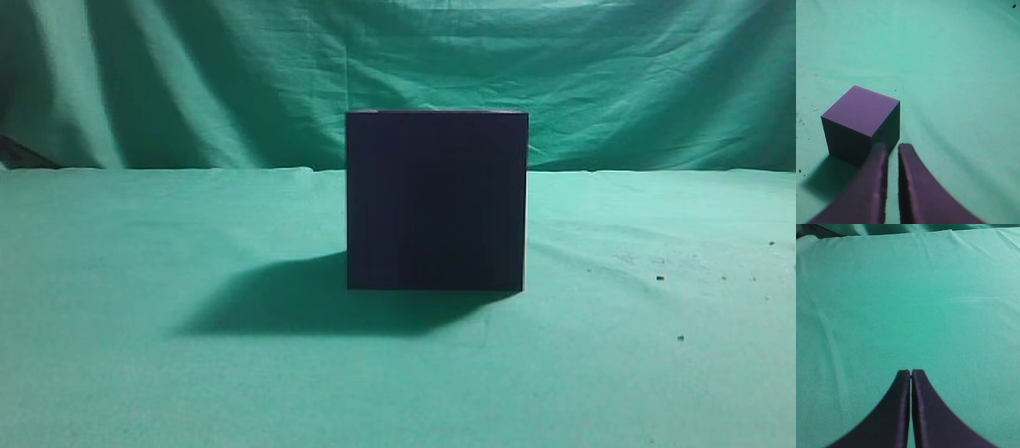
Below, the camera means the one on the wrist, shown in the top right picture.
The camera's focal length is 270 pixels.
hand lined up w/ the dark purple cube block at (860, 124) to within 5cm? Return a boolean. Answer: False
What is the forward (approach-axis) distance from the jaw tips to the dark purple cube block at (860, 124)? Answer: Approximately 0.105m.
